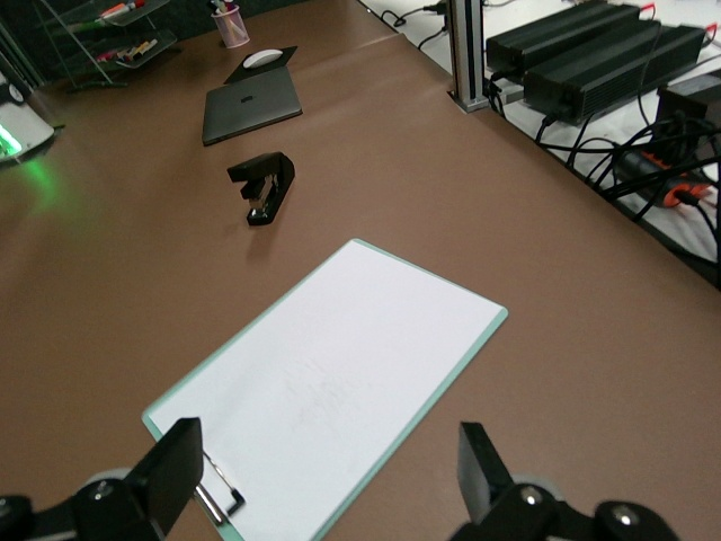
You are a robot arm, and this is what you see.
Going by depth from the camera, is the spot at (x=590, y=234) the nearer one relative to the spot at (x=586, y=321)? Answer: No.
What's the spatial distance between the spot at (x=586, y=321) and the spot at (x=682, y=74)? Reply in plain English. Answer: It's about 54.0 centimeters.
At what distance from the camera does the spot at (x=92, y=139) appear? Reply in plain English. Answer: The spot at (x=92, y=139) sits about 106.3 centimeters away.
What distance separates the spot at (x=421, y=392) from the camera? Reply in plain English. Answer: Approximately 38.0 centimeters.
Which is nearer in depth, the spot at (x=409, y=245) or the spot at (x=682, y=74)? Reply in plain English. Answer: The closer one is the spot at (x=409, y=245).
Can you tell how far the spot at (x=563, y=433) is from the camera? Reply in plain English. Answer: It's about 33.1 centimeters away.
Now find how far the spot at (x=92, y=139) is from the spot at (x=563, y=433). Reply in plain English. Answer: Approximately 118.7 centimeters.
